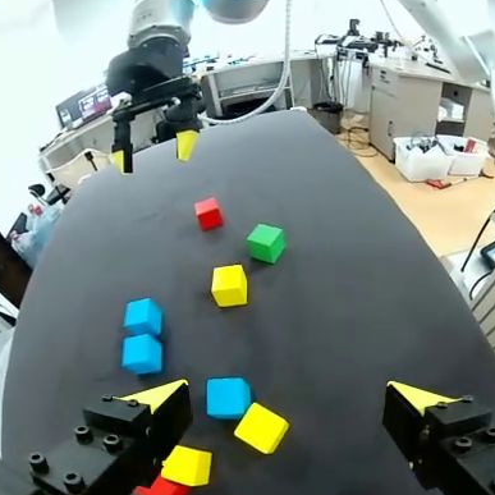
### Does the green cube at <266, 242> measure less than 0.02 m in width?
A. Yes
B. No
B

### Relative to where the green cube at <266, 242> is in the frame, is the yellow cube at <261, 427> up or down?
A. down
B. up
A

### Relative to the green cube at <266, 242>, is the yellow cube at <261, 427> closer to or farther from the camera?
A. closer
B. farther
A

### hey, quick one: if someone slid the blue cube at <227, 393> over to the green cube at <266, 242>, would it be getting closer to the camera or farther from it?
A. closer
B. farther
B

### To land on the green cube at <266, 242>, should the blue cube at <227, 393> move up or down on screen?
A. up
B. down
A

